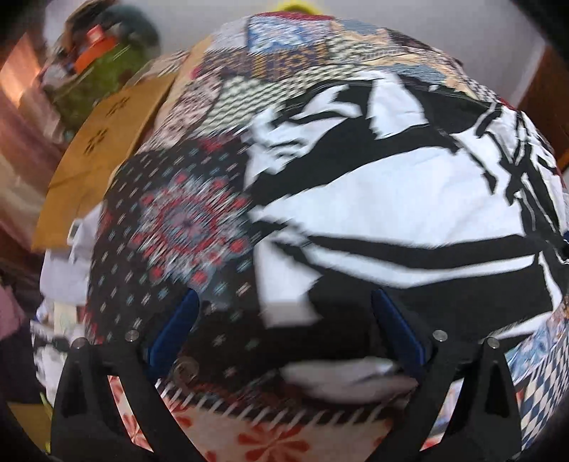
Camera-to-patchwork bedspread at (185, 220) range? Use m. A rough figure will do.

0.16 metres, roughly.

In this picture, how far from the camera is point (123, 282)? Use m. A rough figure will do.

Maybe 0.14 metres.

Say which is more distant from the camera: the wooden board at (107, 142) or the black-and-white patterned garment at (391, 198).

The wooden board sits farther back.

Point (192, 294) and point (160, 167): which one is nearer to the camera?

I'd say point (192, 294).

